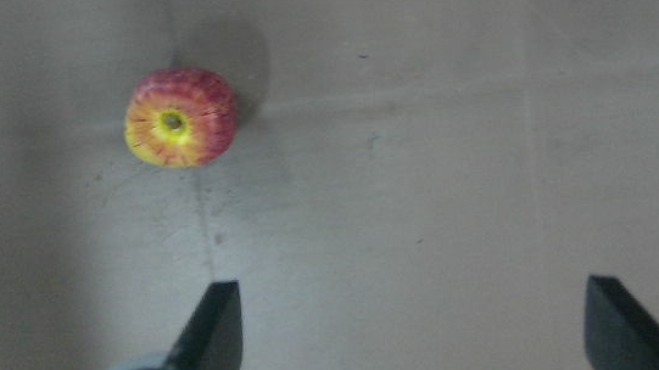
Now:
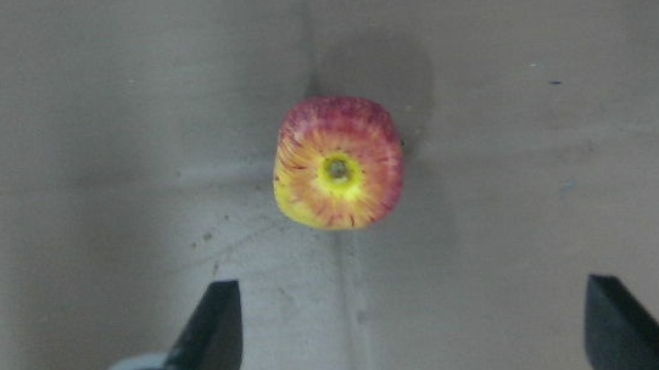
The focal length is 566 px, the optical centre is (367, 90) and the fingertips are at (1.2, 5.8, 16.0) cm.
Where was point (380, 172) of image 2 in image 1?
[203, 124]
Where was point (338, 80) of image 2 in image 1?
[195, 55]
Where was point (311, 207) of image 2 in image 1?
[151, 149]
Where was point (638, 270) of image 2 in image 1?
[427, 203]
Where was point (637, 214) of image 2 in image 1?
[424, 158]
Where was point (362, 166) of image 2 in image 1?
[190, 119]
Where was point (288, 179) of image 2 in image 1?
[132, 129]
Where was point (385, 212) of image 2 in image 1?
[212, 154]
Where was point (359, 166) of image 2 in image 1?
[188, 119]
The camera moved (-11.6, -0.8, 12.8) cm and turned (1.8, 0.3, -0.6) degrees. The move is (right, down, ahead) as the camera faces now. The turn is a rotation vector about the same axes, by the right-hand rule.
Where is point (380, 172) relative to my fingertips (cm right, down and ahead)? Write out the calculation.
Match in image 1: (203, 124)
Lens distortion: small
Without the rotation = (203, 124) rotated by (-1.8, -0.3, 0.6) degrees = (199, 140)
Disparity in x = 199 - 380 = -181 px
Pixels from centre = 199 - 367 = -168 px
Depth = (focal length * move right - pixels from centre * move ahead) / disparity = (566 * (-11.6) - (-168) * 12.8) / (-181) = (-6565.6 - (-2150.4)) / (-181) = -4415.2 / (-181) = 24.4 cm
Right of the camera = (x - centre x) * depth / focal length = (380 - 367) * 24.4 / 566 = 0.6 cm
Down from the camera = (y - centre y) * depth / focal length = (172 - 90) * 24.4 / 566 = 3.5 cm
From the fingertips = (right, down, depth) - fingertips = (0.6, 3.5, 24.4) - (1.2, 5.8, 16.0) = (-0.6, -2.3, 8.4) cm
Between the fingers? no
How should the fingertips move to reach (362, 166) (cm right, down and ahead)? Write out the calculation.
Match in image 1: (190, 119)
Lens distortion: small
Without the rotation = (190, 119) rotated by (-1.8, -0.3, 0.6) degrees = (186, 135)
Disparity in x = 186 - 362 = -176 px
Pixels from centre = 186 - 367 = -181 px
Depth = (focal length * move right - pixels from centre * move ahead) / disparity = (566 * (-11.6) - (-181) * 12.8) / (-176) = (-6565.6 - (-2316.8)) / (-176) = -4248.8 / (-176) = 24.1 cm
Right of the camera = (x - centre x) * depth / focal length = (362 - 367) * 24.1 / 566 = -0.2 cm
Down from the camera = (y - centre y) * depth / focal length = (166 - 90) * 24.1 / 566 = 3.2 cm
From the fingertips = (right, down, depth) - fingertips = (-0.2, 3.2, 24.1) - (1.2, 5.8, 16.0) = (-1.4, -2.6, 8.1) cm
Between the fingers? no
